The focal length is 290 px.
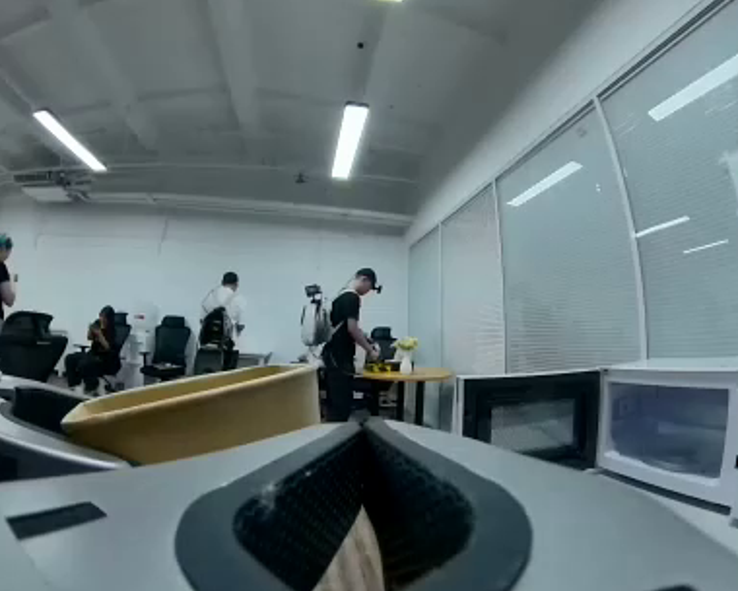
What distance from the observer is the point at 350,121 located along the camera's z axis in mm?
2182

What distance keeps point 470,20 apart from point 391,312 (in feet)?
11.02

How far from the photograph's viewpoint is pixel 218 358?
2993 mm

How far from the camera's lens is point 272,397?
0.17m

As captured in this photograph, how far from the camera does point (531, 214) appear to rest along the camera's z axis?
5.864 feet

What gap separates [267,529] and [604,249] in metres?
1.71

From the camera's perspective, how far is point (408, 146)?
138.12 inches

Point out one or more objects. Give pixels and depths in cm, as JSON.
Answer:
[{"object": "container", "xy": [199, 413], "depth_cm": 13.9}]

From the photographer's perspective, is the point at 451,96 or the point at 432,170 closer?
the point at 451,96

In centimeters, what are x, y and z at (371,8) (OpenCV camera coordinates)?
(3.2, -232.2, 178.7)

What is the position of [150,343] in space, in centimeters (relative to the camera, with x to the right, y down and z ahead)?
(-281.2, 64.8, 327.7)

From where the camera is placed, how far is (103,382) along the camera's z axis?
2.90 metres

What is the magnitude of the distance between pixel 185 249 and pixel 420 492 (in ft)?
14.15

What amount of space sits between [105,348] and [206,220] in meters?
2.06

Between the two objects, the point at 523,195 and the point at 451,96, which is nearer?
the point at 523,195

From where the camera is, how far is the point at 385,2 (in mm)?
1716

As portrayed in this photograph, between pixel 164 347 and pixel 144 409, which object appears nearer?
pixel 144 409

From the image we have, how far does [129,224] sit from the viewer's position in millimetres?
3394
